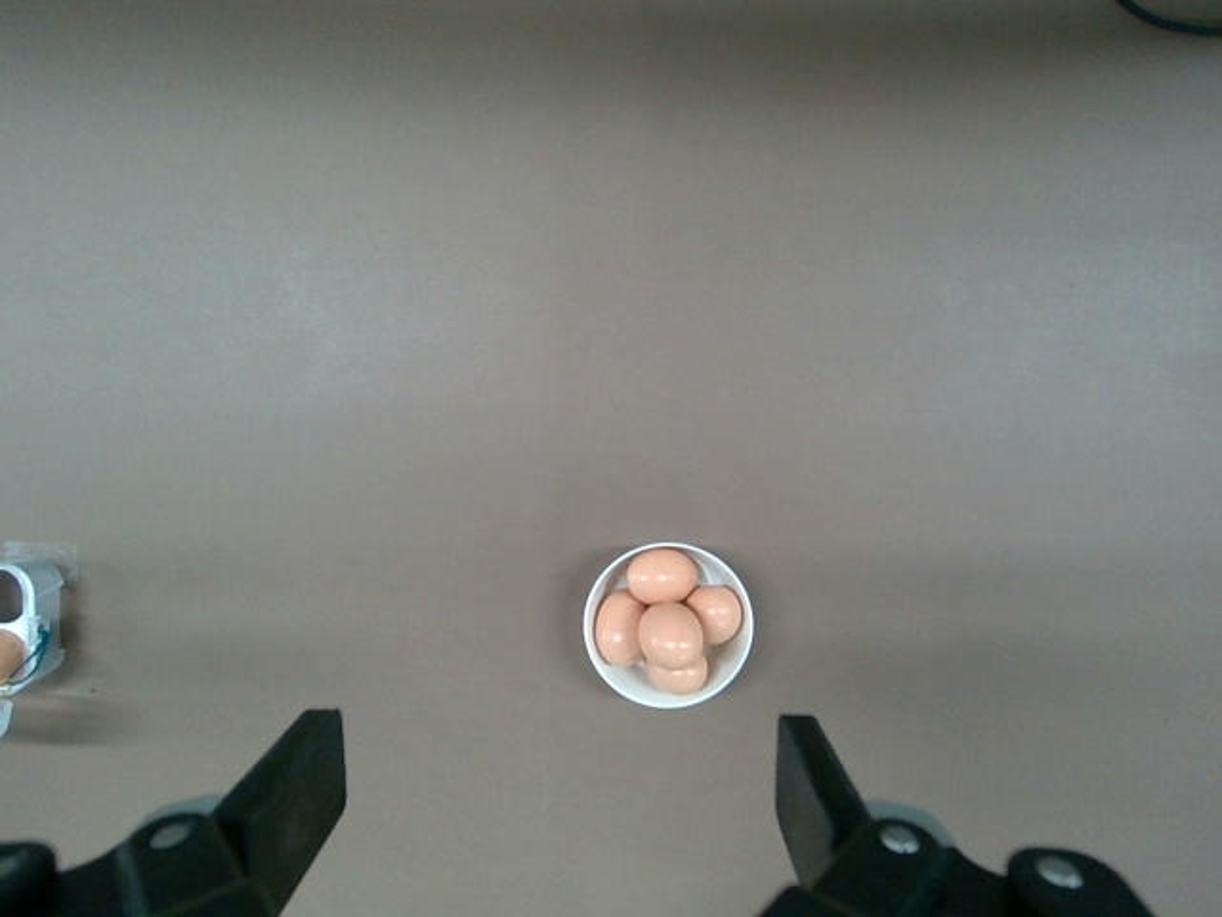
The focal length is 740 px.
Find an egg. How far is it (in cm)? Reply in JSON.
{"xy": [663, 572], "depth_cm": 51.5}
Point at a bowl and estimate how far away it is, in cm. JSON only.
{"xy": [631, 682], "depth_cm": 52.9}
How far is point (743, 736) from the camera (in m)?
0.567
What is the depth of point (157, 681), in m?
0.577
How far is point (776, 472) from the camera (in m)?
0.552
